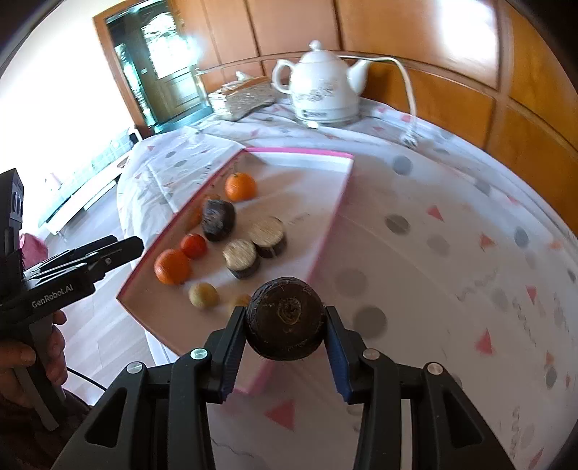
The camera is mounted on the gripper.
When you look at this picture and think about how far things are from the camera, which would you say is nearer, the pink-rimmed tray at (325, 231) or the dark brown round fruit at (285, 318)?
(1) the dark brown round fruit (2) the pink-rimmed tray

1

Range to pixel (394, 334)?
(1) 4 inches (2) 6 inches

2

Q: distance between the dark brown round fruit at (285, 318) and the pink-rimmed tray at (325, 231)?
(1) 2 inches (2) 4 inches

2

